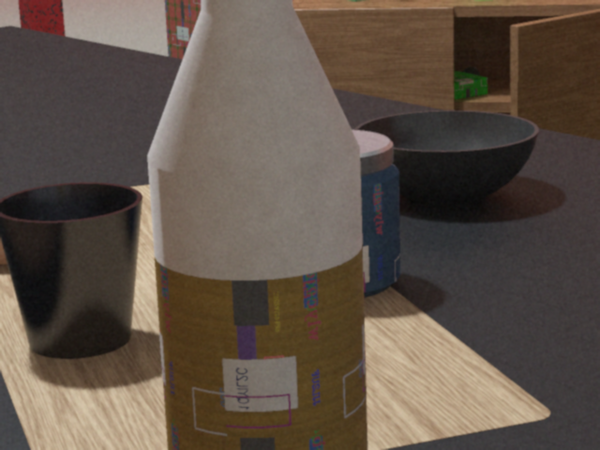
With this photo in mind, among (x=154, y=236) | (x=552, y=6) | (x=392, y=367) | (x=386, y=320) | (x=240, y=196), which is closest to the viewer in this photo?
(x=240, y=196)

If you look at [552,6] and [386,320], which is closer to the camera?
[386,320]

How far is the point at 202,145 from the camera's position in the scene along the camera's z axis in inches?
18.83

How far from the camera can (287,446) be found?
1.646 feet

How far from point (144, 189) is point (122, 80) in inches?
20.20

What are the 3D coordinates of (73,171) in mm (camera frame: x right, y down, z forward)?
(-200, -48, 1259)

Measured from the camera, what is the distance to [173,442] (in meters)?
0.523

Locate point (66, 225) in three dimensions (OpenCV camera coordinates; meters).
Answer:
(-0.130, 0.000, 0.790)

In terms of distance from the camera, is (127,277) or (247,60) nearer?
(247,60)

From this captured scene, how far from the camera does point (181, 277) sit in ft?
1.620

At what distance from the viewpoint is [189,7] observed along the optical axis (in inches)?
226.20

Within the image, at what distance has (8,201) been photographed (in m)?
0.844

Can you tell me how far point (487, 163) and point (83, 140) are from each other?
0.468 metres

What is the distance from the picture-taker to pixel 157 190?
0.494 meters

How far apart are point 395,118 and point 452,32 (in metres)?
1.080

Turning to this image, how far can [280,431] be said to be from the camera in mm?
500

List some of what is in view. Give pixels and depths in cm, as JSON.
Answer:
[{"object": "cup", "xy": [73, 264], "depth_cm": 80.0}]
